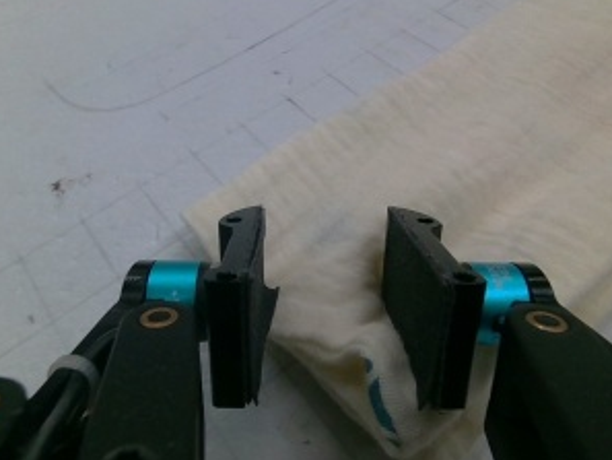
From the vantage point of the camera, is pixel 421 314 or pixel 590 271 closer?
pixel 421 314

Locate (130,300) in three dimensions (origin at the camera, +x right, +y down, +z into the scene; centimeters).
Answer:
(-3.2, 1.3, 7.9)

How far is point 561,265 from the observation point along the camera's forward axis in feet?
0.352

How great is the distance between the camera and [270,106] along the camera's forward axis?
158 mm

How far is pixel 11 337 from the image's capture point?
0.369 ft

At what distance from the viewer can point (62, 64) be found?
0.171 meters

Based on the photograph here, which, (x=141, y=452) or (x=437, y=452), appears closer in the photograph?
(x=141, y=452)

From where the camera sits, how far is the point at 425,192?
0.126 meters

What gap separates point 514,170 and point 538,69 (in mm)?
56

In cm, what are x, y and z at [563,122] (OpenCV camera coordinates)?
(8.4, -3.5, 15.0)

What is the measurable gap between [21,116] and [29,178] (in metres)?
0.032

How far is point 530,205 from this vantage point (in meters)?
0.127

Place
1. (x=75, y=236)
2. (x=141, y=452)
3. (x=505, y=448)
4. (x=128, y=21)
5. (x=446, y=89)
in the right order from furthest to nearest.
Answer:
(x=128, y=21), (x=446, y=89), (x=75, y=236), (x=505, y=448), (x=141, y=452)

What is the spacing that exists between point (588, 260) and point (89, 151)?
14.8 cm

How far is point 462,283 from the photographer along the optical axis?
2.90 inches

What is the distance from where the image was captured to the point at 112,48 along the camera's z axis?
177 millimetres

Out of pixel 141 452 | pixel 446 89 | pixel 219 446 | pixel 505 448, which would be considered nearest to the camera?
pixel 141 452

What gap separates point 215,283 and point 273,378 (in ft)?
0.126

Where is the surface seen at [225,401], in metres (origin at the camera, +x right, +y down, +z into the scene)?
(-0.014, 0.030, 0.078)

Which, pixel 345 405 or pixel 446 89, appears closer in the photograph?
pixel 345 405

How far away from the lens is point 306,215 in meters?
0.118

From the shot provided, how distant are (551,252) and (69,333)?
12.3 centimetres

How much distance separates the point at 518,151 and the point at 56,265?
0.469 ft
